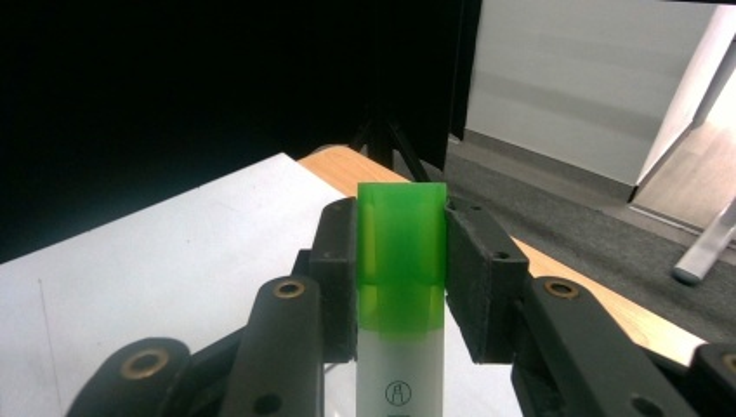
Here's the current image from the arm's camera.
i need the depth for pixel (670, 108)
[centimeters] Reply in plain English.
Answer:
Somewhere near 128.5 cm.
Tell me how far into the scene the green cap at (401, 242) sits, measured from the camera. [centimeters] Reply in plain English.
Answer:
Roughly 8.9 cm.
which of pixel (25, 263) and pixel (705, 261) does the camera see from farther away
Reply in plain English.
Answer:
The more distant is pixel (705, 261).
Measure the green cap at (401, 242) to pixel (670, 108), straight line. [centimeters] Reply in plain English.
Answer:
I get 162.0 cm.
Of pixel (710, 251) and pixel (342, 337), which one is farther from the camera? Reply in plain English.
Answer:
My answer is pixel (710, 251).
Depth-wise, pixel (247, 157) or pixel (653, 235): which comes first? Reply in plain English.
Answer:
Pretty sure it's pixel (247, 157).
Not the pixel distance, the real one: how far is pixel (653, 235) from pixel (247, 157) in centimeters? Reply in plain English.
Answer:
Looks like 142.3 cm.
